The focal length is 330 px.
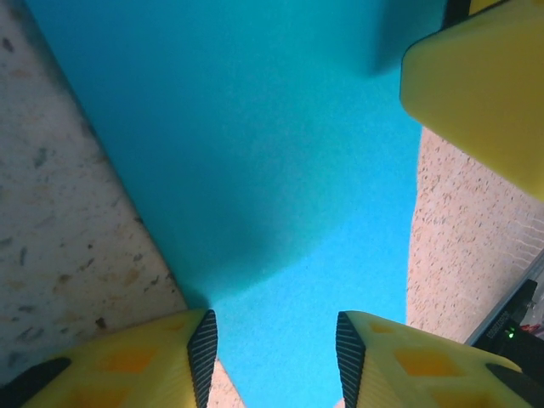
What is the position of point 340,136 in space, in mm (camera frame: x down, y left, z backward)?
(-21, -21, -102)

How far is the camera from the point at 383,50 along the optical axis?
0.10m

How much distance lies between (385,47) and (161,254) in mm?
88

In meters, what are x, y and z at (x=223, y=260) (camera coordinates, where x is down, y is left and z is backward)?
(0.015, 0.013, -0.090)

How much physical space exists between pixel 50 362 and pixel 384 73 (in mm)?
113

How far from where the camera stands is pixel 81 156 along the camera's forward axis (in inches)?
2.37

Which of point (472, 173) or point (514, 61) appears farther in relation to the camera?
point (472, 173)

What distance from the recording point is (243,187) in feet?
0.28

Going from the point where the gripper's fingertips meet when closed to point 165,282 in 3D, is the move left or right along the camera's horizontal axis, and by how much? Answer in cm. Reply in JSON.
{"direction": "left", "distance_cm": 2.7}

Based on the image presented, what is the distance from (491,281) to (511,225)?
0.06 metres

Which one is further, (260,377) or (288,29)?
(260,377)

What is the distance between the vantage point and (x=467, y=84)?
0.211 ft

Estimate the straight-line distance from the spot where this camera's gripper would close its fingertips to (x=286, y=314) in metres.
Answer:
0.03

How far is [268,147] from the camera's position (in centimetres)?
8.6

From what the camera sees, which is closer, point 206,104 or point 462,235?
point 206,104

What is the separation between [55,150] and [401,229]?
135 millimetres

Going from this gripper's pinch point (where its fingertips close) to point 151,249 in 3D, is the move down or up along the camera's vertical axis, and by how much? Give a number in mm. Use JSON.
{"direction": "up", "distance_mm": 24}

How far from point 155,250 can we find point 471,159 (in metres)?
0.17

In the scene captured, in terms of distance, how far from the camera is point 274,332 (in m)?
0.12

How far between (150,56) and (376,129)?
77mm

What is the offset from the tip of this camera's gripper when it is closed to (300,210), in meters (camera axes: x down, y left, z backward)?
(-0.032, -0.008, -0.009)

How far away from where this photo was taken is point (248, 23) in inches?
2.79

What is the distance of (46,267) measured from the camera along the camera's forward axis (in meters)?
0.06

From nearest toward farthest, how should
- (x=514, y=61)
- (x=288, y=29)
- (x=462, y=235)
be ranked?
(x=514, y=61)
(x=288, y=29)
(x=462, y=235)

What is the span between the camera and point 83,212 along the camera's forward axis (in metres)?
0.06

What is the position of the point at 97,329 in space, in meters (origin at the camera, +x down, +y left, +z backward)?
(0.028, 0.039, -0.074)

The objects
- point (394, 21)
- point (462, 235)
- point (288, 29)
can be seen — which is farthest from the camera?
point (462, 235)
